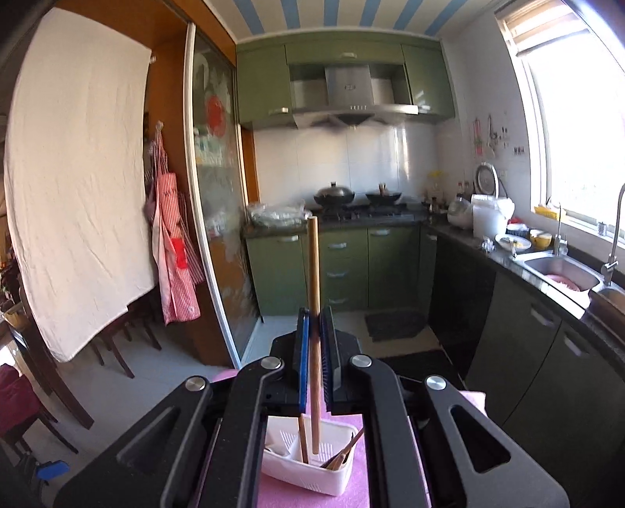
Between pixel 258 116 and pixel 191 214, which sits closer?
pixel 191 214

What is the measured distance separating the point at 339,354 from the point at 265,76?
2001 mm

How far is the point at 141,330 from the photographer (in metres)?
1.835

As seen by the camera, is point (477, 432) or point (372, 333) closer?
point (477, 432)

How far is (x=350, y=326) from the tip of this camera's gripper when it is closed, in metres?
1.802

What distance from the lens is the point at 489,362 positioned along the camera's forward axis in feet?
2.580

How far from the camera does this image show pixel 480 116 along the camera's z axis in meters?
1.208

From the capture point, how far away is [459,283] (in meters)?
1.103

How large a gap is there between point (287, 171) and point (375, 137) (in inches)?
34.03

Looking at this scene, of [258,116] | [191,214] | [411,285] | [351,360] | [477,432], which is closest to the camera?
[477,432]

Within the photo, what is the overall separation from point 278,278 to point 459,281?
125.2cm

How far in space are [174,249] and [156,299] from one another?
1251 mm

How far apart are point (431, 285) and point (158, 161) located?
1.832 m

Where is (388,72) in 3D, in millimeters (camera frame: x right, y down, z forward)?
(674, -1601, 1542)

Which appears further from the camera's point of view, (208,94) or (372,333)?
(372,333)

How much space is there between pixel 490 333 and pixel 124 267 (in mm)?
1686

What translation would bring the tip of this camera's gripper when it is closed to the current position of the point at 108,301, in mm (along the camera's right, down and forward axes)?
(-866, 149, 621)

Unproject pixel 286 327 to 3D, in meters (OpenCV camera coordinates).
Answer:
(-0.192, 0.560, 1.876)

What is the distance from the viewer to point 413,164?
6.525 feet

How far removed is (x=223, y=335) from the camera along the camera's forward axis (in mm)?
1284

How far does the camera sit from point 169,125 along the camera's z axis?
0.968 meters

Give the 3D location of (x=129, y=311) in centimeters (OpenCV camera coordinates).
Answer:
(-138.1, 40.8, 142.9)

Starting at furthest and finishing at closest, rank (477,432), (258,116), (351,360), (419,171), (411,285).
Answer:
(419,171), (411,285), (258,116), (351,360), (477,432)

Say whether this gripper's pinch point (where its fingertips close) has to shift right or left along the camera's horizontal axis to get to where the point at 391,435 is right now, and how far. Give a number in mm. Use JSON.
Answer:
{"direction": "right", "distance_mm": 21}

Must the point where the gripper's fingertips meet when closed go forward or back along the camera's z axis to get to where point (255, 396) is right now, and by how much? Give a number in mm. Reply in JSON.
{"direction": "back", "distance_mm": 64}

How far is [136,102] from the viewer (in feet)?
2.717

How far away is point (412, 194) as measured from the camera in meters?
2.065
